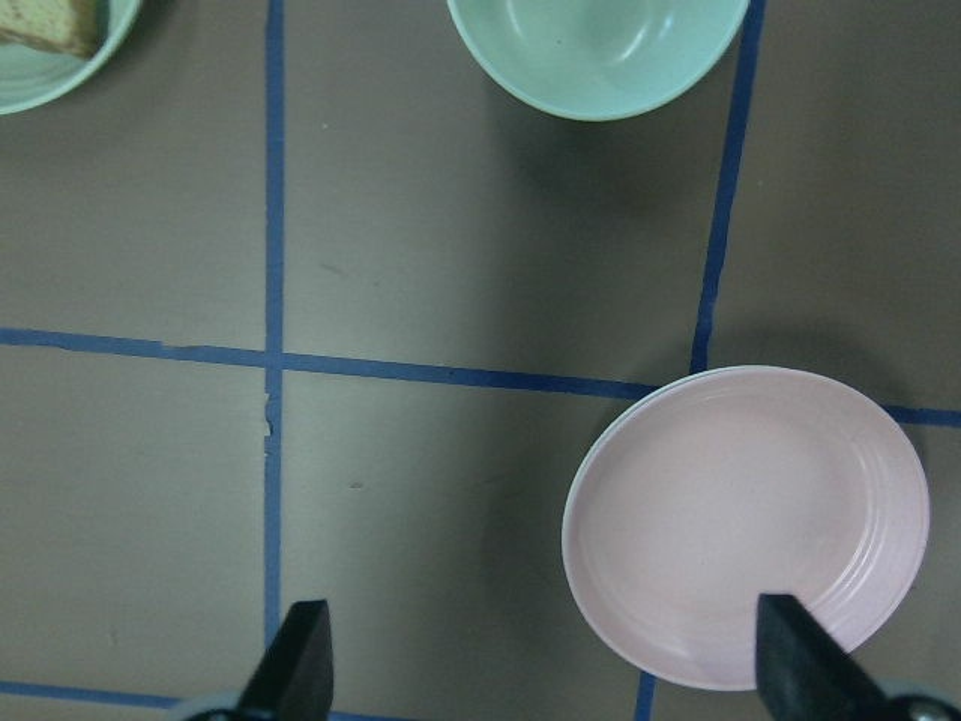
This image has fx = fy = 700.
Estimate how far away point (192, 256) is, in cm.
39.3
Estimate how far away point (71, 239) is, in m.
0.391
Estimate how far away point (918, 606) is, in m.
0.449
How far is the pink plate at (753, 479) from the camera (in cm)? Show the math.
True size ≈ 20.6 cm
Edges: (572, 589), (916, 457)
Size in pixels = √((916 − 572)² + (589 − 457)²) = 368 px
Depth = focal length × true size ÷ size in pixels = 700 × 20.6 ÷ 368 = 39.2 cm
